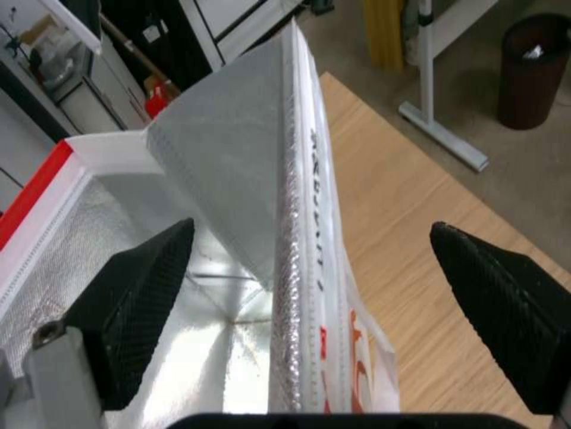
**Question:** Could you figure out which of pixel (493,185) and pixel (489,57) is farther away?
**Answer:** Pixel (489,57), it's more distant.

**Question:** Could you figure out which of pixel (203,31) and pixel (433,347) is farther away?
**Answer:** Pixel (203,31), it's more distant.

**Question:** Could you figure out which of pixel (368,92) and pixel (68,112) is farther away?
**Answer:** Pixel (368,92), it's more distant.

